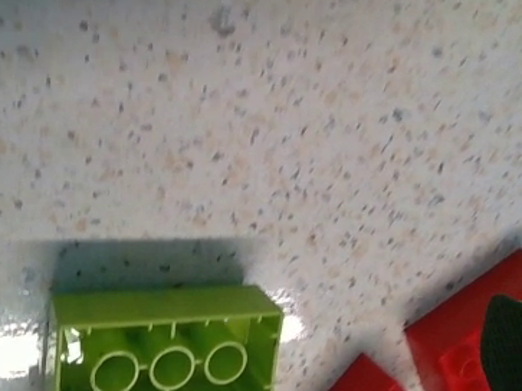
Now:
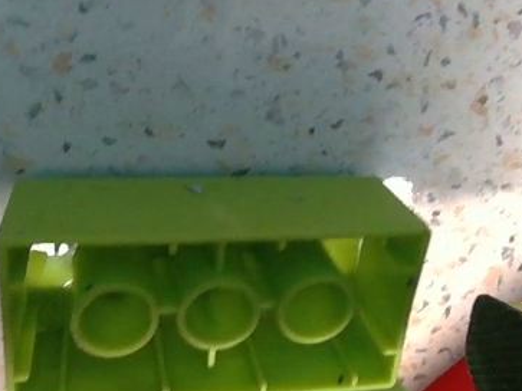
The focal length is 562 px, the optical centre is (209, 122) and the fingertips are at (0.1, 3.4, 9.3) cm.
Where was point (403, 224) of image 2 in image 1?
[271, 310]
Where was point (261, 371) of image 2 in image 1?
out of view
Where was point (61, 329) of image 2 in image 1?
[75, 387]
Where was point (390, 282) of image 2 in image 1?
[264, 344]
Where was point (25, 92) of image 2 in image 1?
[58, 242]
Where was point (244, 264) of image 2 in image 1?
[185, 337]
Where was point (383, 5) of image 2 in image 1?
[255, 188]
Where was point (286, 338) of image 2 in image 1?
[209, 381]
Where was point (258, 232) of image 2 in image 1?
[193, 316]
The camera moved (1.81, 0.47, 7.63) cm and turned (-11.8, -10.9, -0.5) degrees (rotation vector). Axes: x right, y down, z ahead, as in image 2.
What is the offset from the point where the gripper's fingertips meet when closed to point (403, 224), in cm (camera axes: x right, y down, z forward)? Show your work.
Match in image 1: (271, 310)
Lens distortion: small
With the camera's turn undone = (271, 310) rotated by (11.8, 10.9, 0.5) degrees = (377, 193)
Parallax in y = 193 - 224 = -31 px
Pixels from centre = 193 - 122 = 71 px
Depth = (focal length * move down - pixels from centre * move ahead) / parallax = (562 * 0.47 - 71 * 7.63) / (-31) = (264.14 - 541.73) / (-31) = -277.59 / (-31) = 9.0 cm
Right of the camera = (x - centre x) * depth / focal length = (403 - 209) * 9.0 / 562 = 3.1 cm
Down from the camera = (y - centre y) * depth / focal length = (224 - 122) * 9.0 / 562 = 1.6 cm
From the fingertips = (right, down, depth) - fingertips = (3.1, 1.6, 9.0) - (0.1, 3.4, 9.3) = (3.0, -1.8, -0.3) cm
Would closing now pinch that exact spot? maybe
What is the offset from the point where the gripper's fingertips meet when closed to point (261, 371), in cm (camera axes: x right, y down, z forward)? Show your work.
Match in image 1: out of view, so can't triangulate
Estimated depth ≈ 9.2 cm
Right of the camera = (x - centre x) * depth / focal length = (261 - 209) * 9.2 / 562 = 0.9 cm
Down from the camera = (y - centre y) * depth / focal length = (371 - 122) * 9.2 / 562 = 4.1 cm
From the fingertips = (right, down, depth) - fingertips = (0.9, 4.1, 9.2) - (0.1, 3.4, 9.3) = (0.8, 0.7, -0.1) cm
Would closing now pinch that exact spot? yes
